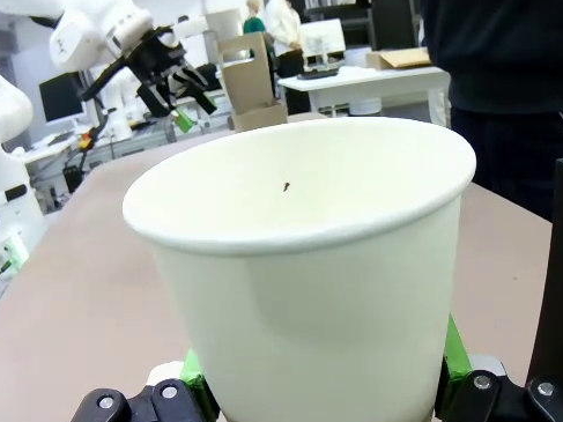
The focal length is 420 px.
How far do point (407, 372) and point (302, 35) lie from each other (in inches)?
203.63

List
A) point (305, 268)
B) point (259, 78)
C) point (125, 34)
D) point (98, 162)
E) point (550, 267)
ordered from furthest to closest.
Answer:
point (98, 162) → point (259, 78) → point (125, 34) → point (550, 267) → point (305, 268)

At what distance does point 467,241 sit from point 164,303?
28.0 cm

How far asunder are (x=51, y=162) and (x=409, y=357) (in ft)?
8.623

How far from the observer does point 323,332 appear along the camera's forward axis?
7.4cm

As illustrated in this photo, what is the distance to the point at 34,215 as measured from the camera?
83.9 centimetres

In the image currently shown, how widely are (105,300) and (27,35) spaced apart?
22.641 feet

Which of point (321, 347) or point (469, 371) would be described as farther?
point (469, 371)

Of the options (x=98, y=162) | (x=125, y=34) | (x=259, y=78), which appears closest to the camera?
(x=125, y=34)

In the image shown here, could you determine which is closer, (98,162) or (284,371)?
(284,371)

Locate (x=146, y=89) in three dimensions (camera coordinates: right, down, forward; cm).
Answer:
(-21.5, -19.1, 62.5)

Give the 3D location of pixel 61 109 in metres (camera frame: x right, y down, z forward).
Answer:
(-1.722, -0.792, 2.928)

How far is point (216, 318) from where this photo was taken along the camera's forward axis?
0.256ft

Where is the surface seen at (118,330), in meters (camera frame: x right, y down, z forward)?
(-0.142, 0.102, 0.337)

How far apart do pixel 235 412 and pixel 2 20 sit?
23.177ft

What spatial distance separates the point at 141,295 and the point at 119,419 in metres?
0.313

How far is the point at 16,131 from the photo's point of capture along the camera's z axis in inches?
32.78

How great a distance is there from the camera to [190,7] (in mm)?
5925

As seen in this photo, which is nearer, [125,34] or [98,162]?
[125,34]

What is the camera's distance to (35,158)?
6.872 ft

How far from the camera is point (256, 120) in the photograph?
704 millimetres

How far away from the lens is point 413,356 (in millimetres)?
84

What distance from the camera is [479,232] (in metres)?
0.367
